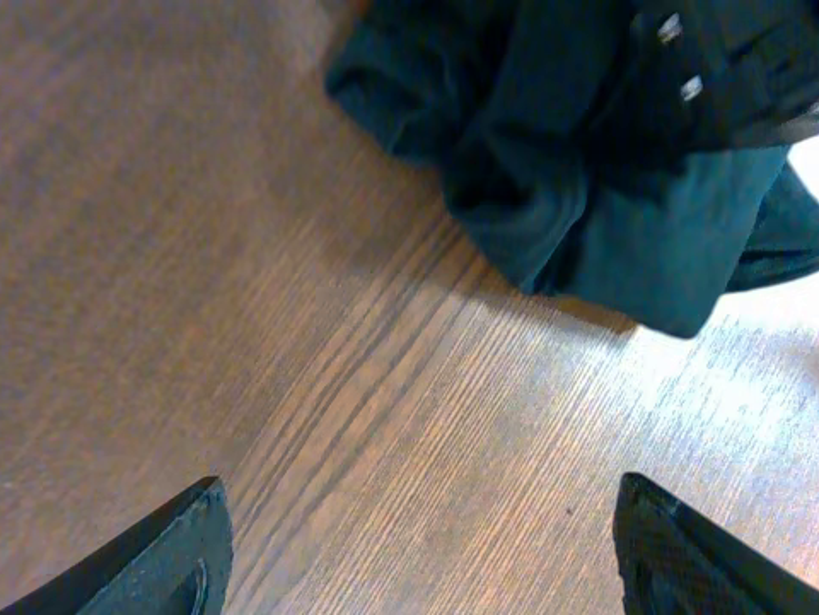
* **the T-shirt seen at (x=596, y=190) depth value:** 22 cm
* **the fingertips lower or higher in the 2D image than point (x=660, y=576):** higher
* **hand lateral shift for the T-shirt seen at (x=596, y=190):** right: 7 cm
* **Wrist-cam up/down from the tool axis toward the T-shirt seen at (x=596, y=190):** up
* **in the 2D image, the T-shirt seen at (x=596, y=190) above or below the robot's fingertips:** above
